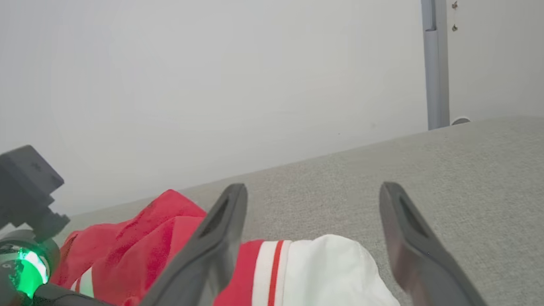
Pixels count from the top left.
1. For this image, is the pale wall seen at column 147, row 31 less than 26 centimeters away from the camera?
No.
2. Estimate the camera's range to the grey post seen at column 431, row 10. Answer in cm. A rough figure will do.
51 centimeters.
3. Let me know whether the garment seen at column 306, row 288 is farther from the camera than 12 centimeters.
Yes.
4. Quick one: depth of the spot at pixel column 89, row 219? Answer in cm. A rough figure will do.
47 centimeters.
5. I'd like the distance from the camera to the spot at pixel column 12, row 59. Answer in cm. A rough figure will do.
51 centimeters.
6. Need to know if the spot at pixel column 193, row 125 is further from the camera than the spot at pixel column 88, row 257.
Yes.
